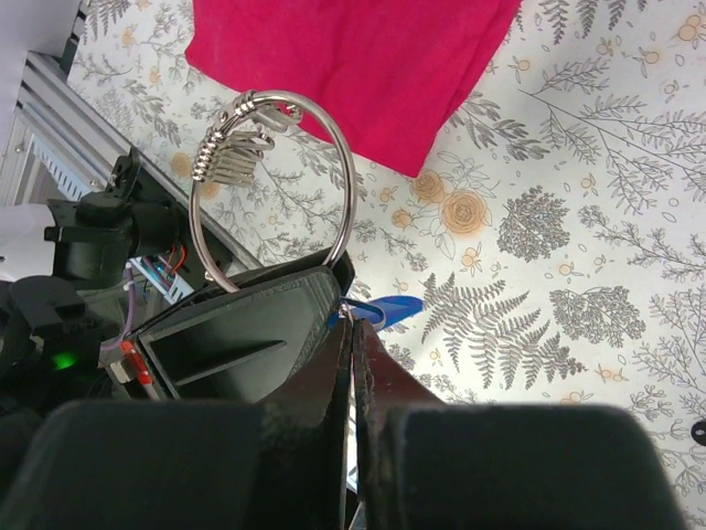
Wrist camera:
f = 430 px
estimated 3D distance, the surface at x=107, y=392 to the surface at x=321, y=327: 130 millimeters
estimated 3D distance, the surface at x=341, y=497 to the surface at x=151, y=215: 469 millimeters
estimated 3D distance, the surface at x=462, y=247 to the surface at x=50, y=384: 318 millimeters
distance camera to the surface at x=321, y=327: 159 millimeters
